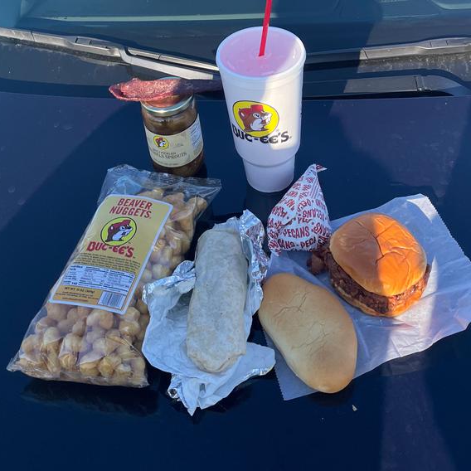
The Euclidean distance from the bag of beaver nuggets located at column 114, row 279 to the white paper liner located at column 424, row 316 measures 36.7cm.
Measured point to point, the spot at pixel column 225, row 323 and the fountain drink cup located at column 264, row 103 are 26.9cm apart.
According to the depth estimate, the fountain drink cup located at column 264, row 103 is 83.6cm from the camera.
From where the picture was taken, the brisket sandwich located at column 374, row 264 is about 80.2cm away.
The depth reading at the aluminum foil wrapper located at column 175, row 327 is 81.1cm.
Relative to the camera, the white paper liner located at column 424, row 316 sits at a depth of 81.8cm.
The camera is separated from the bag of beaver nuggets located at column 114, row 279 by 81.6cm.
